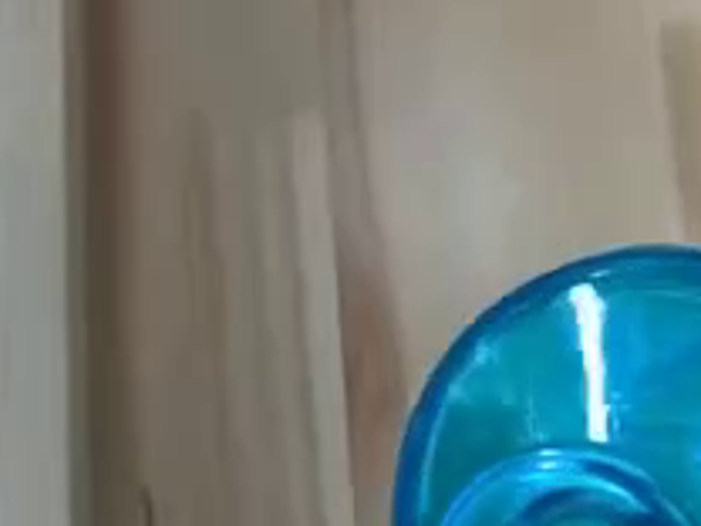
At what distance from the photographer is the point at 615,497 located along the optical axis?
105 mm

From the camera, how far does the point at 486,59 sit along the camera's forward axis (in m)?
0.315

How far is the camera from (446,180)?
30.7 centimetres

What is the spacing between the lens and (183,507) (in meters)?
0.290

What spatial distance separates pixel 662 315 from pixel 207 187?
210mm

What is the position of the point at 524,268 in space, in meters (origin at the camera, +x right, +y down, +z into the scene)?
(0.047, 0.001, 0.298)

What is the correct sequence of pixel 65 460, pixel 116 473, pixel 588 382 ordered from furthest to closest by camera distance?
pixel 116 473 → pixel 65 460 → pixel 588 382

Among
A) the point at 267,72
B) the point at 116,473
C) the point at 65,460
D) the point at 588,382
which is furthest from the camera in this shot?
the point at 267,72

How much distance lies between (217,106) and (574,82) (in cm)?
9.7

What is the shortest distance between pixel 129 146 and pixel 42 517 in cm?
11.0

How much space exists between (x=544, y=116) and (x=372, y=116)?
4.7 centimetres

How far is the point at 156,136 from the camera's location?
317 millimetres

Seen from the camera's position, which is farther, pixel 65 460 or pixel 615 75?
pixel 615 75

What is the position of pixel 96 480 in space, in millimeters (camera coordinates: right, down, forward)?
(-63, 56, 294)

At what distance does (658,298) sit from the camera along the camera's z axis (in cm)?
11.6

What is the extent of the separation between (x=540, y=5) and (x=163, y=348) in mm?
141

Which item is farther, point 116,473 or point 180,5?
point 180,5

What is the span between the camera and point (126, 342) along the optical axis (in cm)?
30.3

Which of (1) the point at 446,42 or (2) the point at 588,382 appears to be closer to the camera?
(2) the point at 588,382

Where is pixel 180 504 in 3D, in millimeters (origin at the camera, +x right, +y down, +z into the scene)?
(-42, 62, 291)

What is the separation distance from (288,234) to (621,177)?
9.2cm

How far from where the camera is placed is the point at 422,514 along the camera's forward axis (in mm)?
119

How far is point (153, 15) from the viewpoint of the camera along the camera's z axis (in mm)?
327
